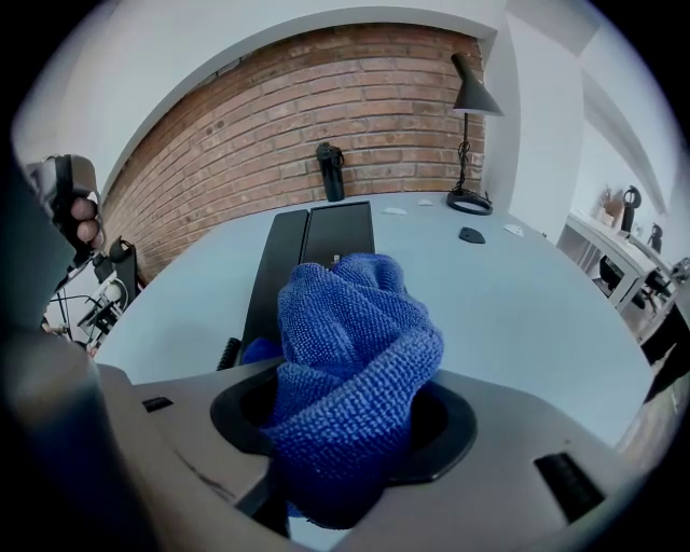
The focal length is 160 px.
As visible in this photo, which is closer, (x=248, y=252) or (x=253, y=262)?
(x=253, y=262)

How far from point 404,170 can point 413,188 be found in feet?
0.259

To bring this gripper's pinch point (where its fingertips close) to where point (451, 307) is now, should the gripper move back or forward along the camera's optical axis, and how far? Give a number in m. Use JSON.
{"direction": "forward", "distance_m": 0.063}

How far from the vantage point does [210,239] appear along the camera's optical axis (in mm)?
535

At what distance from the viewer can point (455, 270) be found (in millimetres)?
215

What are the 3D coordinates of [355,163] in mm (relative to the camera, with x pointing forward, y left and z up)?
(554, -38, 429)

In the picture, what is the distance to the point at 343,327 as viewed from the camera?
0.076m

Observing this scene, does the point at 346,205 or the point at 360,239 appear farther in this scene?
the point at 346,205

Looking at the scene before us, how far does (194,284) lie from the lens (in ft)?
0.978

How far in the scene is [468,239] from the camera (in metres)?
0.268

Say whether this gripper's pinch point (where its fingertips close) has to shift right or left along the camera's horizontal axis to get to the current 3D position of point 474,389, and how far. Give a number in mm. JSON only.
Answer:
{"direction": "right", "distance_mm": 65}

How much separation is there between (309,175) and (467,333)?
0.700m

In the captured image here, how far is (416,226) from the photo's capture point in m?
0.338

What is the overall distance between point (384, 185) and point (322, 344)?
676 mm

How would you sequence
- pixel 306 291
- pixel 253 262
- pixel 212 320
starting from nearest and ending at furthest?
pixel 306 291
pixel 212 320
pixel 253 262

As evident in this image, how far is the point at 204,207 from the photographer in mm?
681

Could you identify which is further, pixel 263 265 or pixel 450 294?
pixel 450 294

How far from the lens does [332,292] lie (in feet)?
0.268

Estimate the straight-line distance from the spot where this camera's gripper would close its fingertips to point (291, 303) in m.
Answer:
0.049

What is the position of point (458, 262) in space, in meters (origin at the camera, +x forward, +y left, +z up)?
(0.227, -0.179, 0.019)

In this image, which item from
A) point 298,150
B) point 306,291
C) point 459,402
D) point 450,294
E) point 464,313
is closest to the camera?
point 459,402

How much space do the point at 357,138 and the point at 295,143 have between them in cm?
23.5

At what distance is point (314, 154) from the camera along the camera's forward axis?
21.22 inches

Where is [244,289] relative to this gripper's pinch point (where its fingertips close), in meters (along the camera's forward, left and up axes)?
(0.145, 0.166, 0.028)

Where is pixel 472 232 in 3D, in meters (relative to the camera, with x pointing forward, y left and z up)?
(0.286, -0.267, 0.089)

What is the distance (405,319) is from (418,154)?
690mm

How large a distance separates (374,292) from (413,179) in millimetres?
671
